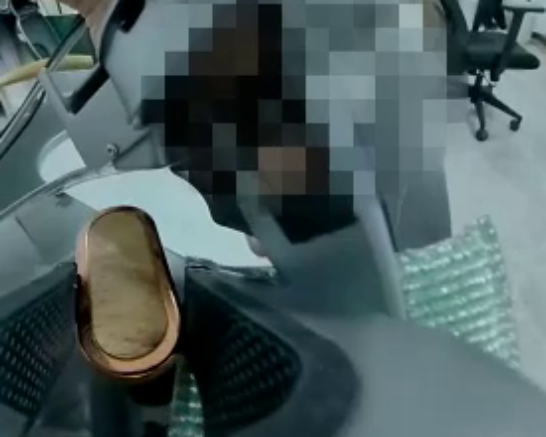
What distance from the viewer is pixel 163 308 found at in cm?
10.5

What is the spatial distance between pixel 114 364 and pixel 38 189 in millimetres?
203

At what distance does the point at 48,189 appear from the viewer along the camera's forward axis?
0.210 meters

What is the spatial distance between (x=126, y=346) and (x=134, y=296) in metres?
0.018

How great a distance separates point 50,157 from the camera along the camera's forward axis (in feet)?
0.840

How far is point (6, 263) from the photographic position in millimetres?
165

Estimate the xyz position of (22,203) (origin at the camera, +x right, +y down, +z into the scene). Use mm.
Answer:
(-204, 1, 197)

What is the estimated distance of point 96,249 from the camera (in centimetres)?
11.1

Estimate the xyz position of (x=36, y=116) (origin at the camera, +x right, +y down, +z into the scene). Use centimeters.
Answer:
(-31.1, -12.5, 30.0)

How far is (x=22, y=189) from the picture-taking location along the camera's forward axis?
218 mm

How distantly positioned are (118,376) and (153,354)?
0.014 metres

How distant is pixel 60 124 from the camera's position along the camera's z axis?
11.74 inches

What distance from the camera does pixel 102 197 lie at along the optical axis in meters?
0.222

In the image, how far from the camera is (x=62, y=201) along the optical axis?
0.688 feet

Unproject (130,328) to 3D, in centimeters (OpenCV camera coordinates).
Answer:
(-4.5, 4.1, 9.9)
